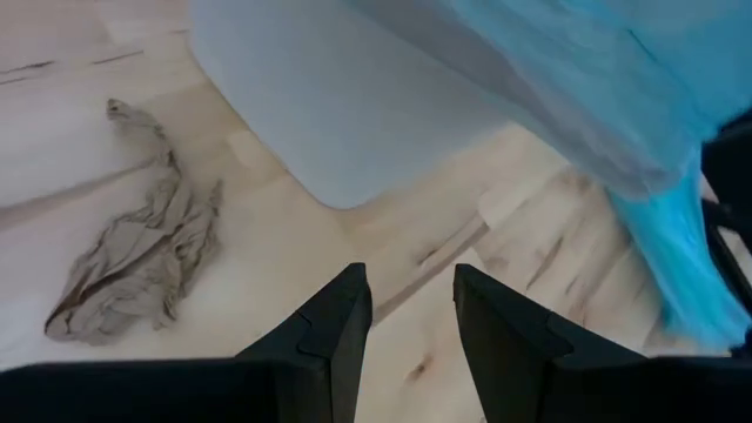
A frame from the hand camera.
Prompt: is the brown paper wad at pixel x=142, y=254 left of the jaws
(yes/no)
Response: yes

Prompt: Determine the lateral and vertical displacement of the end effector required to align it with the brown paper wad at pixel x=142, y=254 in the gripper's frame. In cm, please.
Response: To center the brown paper wad at pixel x=142, y=254 on the tool axis, the gripper moves 14.6 cm to the left and 4.0 cm down.

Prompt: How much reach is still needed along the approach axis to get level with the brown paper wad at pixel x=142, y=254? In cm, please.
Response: The approach depth from the fingertips to the brown paper wad at pixel x=142, y=254 is about 10.0 cm.

